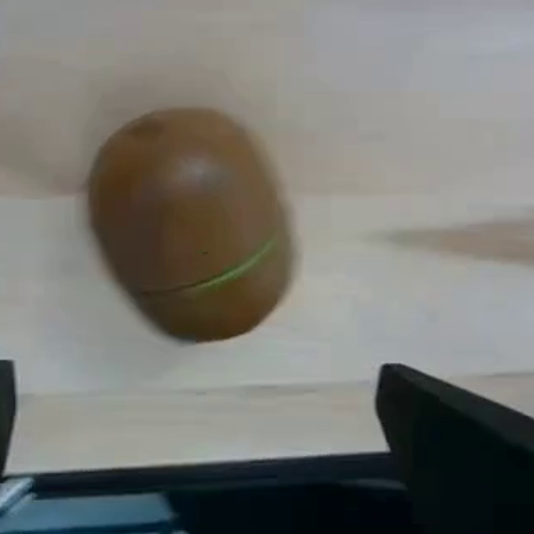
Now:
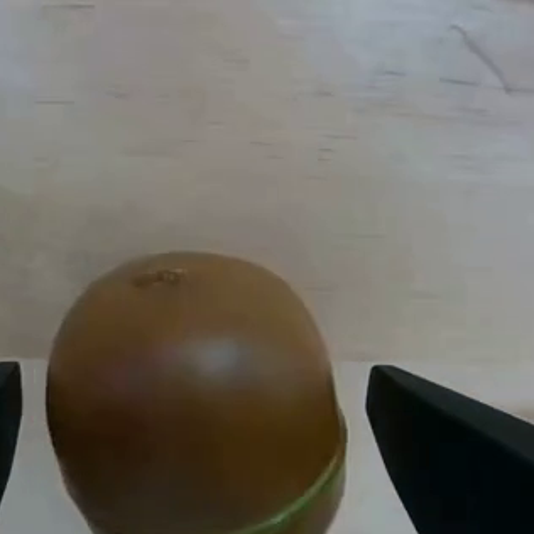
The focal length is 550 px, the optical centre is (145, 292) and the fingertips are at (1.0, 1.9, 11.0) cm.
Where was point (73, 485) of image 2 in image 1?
[107, 263]
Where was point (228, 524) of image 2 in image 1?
[207, 275]
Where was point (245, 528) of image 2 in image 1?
[218, 276]
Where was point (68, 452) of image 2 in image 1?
[102, 241]
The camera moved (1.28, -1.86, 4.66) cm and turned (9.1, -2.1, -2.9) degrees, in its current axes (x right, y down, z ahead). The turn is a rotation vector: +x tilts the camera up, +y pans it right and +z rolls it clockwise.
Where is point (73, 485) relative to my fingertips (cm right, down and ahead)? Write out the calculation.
Match in image 1: (107, 263)
Lens distortion: small
With the camera's turn undone = (107, 263) rotated by (-9.1, 2.1, 2.9) degrees = (126, 349)
Disparity in y = 349 - 485 = -136 px
Pixels from centre = 349 - 292 = 57 px
Depth = (focal length * move down - pixels from centre * move ahead) / disparity = (550 * (-1.86) - 57 * 4.66) / (-136) = (-1023 - 265.62) / (-136) = -1288.62 / (-136) = 9.5 cm
Right of the camera = (x - centre x) * depth / focal length = (73 - 145) * 9.5 / 550 = -1.2 cm
Down from the camera = (y - centre y) * depth / focal length = (485 - 292) * 9.5 / 550 = 3.3 cm
Offset = (right, down, depth) - fingertips = (-1.2, 3.3, 9.5) - (1.0, 1.9, 11.0) = (-2.2, 1.4, -1.5) cm
Is that point where the fingertips would close? maybe
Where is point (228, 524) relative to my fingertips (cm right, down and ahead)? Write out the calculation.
Match in image 1: (207, 275)
Lens distortion: small
With the camera's turn undone = (207, 275) rotated by (-9.1, 2.1, 2.9) degrees = (227, 367)
Disparity in y = 367 - 524 = -157 px
Pixels from centre = 367 - 292 = 75 px
Depth = (focal length * move down - pixels from centre * move ahead) / disparity = (550 * (-1.86) - 75 * 4.66) / (-157) = (-1023 - 349.5) / (-157) = -1372.5 / (-157) = 8.7 cm
Right of the camera = (x - centre x) * depth / focal length = (228 - 145) * 8.7 / 550 = 1.3 cm
Down from the camera = (y - centre y) * depth / focal length = (524 - 292) * 8.7 / 550 = 3.7 cm
Offset = (right, down, depth) - fingertips = (1.3, 3.7, 8.7) - (1.0, 1.9, 11.0) = (0.3, 1.8, -2.3) cm
Is that point where the fingertips would close? maybe
